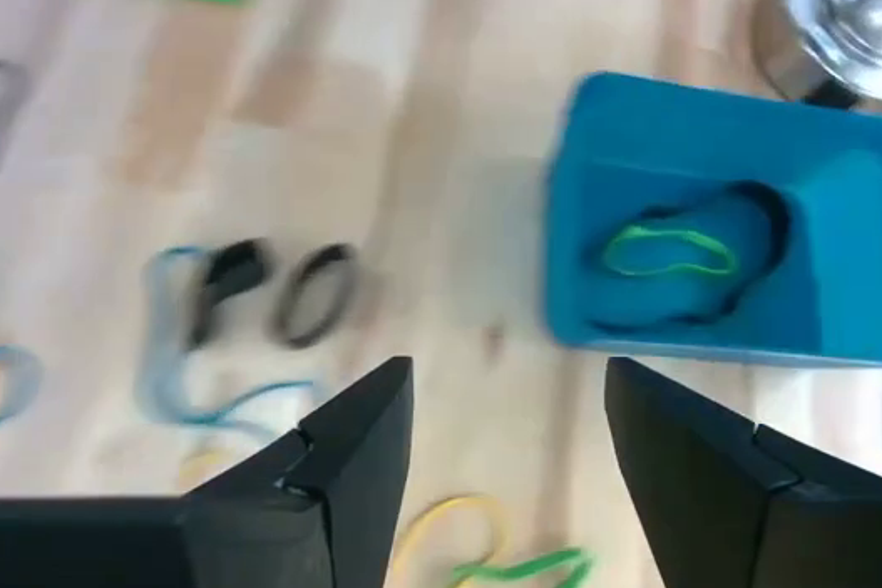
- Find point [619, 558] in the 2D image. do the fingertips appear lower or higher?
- The fingertips are higher in the 2D image.
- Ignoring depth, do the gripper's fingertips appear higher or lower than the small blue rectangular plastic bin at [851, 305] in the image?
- In the image, the gripper's fingertips appear lower than the small blue rectangular plastic bin at [851, 305].
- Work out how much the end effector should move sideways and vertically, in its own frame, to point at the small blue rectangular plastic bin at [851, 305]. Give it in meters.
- It's 0.198 meters right and 0.055 meters down in the gripper's frame.
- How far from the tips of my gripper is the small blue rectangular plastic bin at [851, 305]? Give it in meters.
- That's about 0.273 meters.
